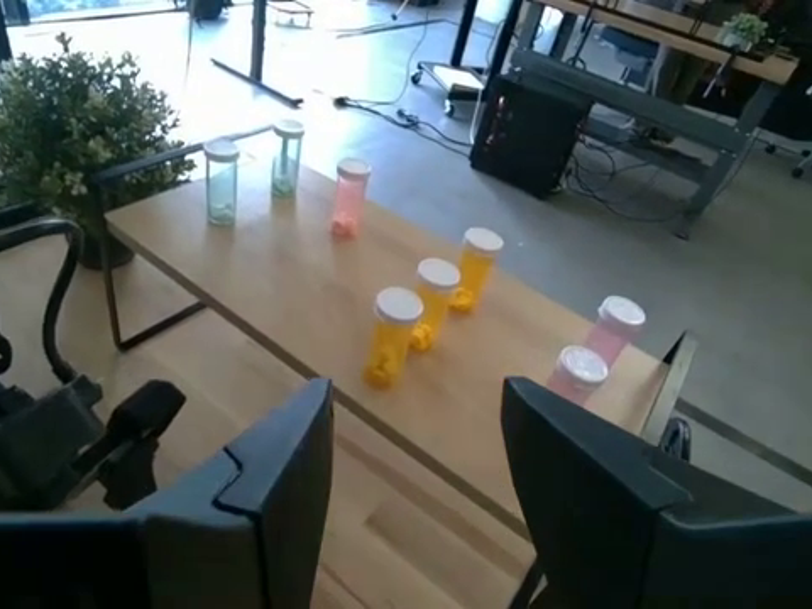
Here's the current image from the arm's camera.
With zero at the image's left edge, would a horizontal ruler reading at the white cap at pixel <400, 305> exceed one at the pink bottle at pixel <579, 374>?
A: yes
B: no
B
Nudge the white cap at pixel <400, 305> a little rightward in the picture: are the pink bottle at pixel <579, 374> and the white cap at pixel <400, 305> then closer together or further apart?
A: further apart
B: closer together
B
